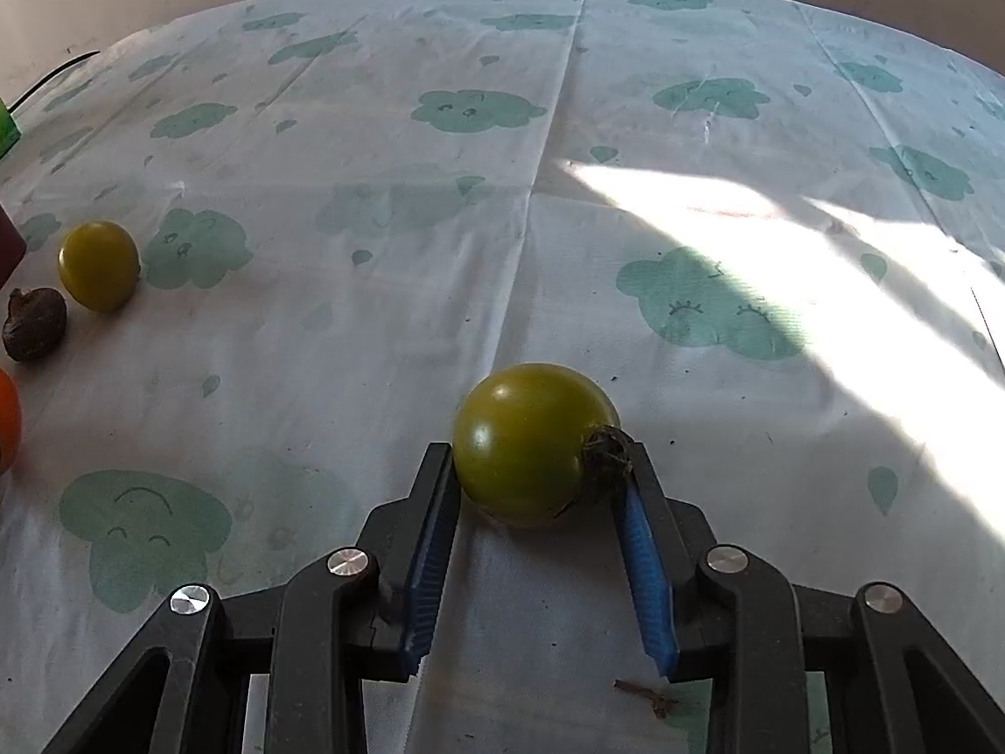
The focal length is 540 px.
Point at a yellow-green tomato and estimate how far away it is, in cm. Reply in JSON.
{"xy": [524, 424], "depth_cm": 10.3}
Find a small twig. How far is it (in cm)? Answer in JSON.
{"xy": [655, 697], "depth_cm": 9.2}
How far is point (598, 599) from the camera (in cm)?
10.8
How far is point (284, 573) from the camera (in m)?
0.111
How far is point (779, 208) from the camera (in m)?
0.190
